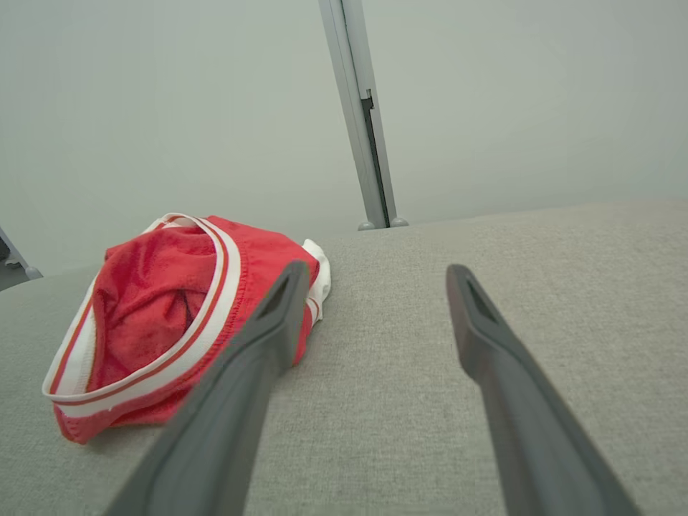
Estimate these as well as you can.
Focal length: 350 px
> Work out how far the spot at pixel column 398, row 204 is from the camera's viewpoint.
716 millimeters
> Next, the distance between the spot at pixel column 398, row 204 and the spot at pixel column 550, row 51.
368 millimeters
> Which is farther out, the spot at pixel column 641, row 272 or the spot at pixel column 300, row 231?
The spot at pixel column 300, row 231
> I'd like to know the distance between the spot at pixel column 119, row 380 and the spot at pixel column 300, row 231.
584 millimeters
